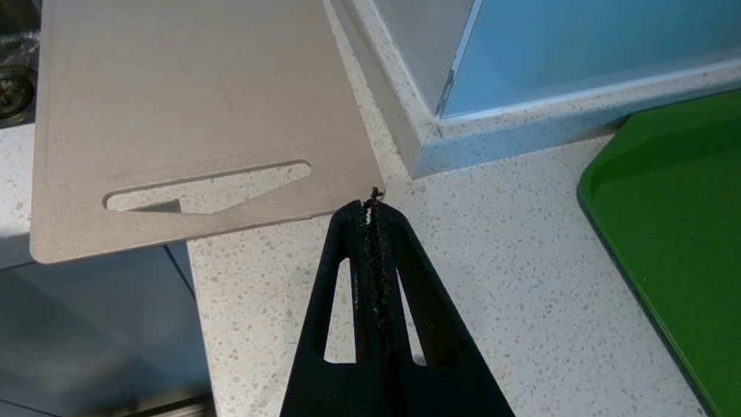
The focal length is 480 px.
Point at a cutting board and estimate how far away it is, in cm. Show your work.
Pixel: (196, 92)
Edges: (37, 113), (358, 113)
Size in pixels = 358 - 37 = 321 px
Physical size: about 25.6 cm
Distance from the camera = focal length * physical size / size in pixels = 480 * 25.6 / 321 = 38.3 cm
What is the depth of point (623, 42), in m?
0.310
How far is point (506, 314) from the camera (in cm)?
31.6
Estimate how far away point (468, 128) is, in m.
0.333
